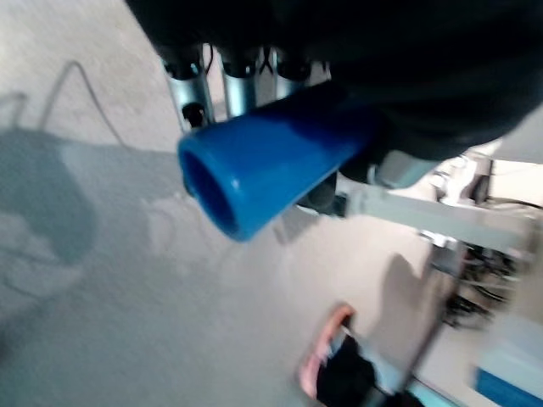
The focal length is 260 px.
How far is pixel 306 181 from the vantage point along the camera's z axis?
106 millimetres

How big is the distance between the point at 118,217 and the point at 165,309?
174 mm

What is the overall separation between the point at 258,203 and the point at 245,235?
0.044ft

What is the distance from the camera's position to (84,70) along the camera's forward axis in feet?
1.099

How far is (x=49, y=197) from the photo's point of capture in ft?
1.107

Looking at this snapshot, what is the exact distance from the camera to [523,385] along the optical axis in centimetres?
24.0

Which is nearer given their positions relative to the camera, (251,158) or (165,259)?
(251,158)

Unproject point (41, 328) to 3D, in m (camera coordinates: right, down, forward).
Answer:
(-0.314, 0.146, 0.352)

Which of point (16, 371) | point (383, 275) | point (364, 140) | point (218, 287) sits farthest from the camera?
point (383, 275)

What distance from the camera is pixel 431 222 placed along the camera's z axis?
460 mm

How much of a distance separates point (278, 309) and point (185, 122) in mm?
567

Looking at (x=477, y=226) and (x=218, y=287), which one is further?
(x=218, y=287)

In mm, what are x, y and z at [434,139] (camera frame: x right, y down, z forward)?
(47, -24, 80)

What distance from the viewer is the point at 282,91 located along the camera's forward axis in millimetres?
116

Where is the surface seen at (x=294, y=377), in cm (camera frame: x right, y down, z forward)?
(4.5, 41.9, 70.2)

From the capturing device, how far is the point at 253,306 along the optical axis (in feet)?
1.878

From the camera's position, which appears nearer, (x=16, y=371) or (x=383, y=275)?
(x=16, y=371)

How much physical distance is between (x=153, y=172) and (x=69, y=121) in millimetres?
113

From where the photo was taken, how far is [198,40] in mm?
82

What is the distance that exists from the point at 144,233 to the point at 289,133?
1.276ft

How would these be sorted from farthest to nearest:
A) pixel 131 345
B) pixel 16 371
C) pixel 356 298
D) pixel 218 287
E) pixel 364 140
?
pixel 356 298, pixel 218 287, pixel 131 345, pixel 16 371, pixel 364 140

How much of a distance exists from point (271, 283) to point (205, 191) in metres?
0.532

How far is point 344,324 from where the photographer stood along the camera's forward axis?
0.764m
